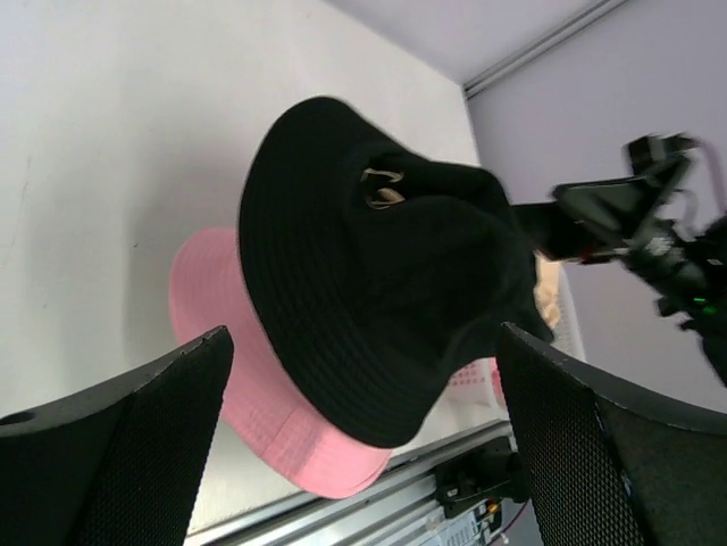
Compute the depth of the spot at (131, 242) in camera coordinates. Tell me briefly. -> I'd estimate 39.7 centimeters.
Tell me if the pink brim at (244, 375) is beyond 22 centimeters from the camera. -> yes
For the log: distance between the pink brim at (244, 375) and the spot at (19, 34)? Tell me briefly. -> About 35.6 centimeters apart.
